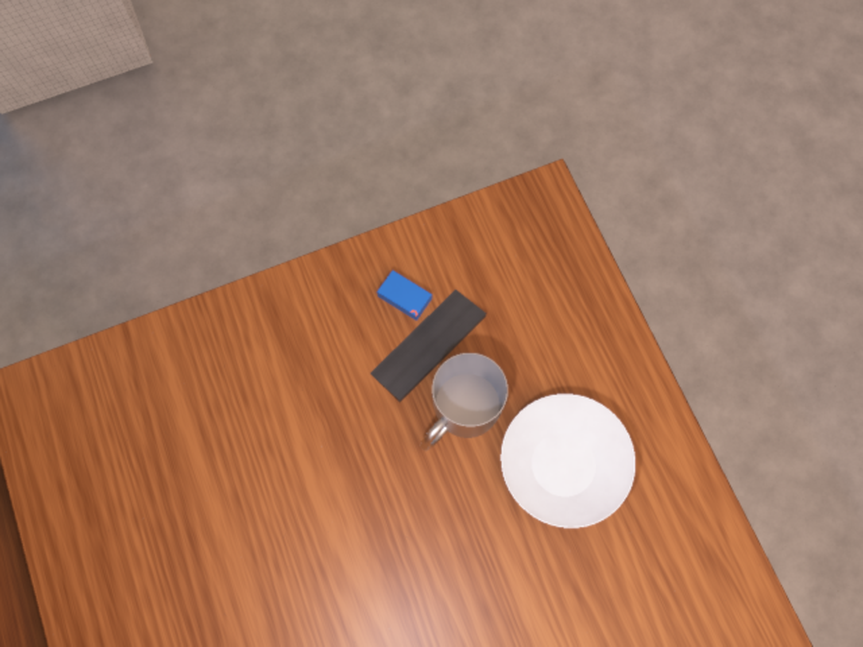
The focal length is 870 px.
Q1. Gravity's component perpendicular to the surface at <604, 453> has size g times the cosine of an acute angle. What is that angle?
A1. 39 degrees

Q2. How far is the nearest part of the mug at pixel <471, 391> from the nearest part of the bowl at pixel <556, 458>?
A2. 0.014 m

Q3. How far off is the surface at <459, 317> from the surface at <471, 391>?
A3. 0.091 m

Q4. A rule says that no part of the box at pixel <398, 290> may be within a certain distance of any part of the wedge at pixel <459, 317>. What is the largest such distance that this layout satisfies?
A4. 0.005 m

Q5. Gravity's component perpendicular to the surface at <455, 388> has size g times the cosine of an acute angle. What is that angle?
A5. 0 degrees

